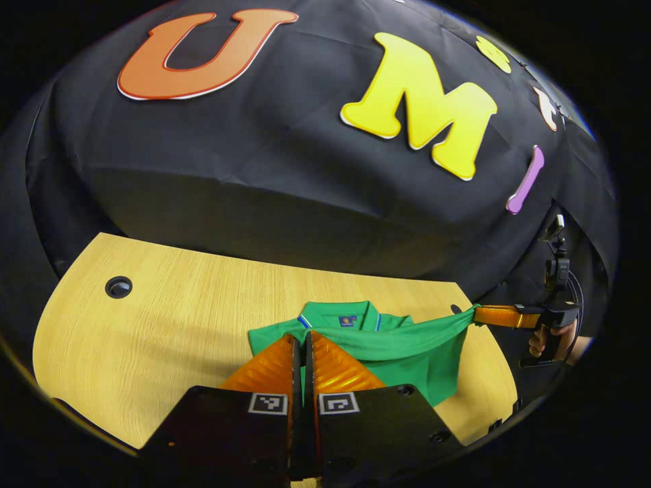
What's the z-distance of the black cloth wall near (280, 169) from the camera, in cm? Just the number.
31.8
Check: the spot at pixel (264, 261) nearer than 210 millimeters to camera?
Nope.
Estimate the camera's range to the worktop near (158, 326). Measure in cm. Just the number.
22.2
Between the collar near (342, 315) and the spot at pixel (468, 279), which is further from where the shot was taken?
spot at pixel (468, 279)
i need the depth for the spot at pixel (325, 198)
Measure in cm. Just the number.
36.3
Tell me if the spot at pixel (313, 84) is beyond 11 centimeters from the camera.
Yep.
